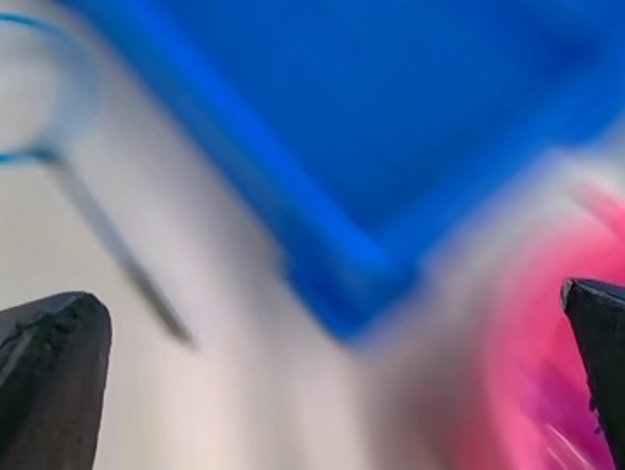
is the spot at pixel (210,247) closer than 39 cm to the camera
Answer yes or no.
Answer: yes
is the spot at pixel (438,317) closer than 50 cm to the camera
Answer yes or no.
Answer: yes
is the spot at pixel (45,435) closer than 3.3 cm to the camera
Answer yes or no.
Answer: no
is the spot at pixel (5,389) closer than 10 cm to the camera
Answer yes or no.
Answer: yes
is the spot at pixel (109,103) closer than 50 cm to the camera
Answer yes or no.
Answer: yes
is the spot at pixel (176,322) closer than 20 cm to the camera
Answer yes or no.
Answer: no
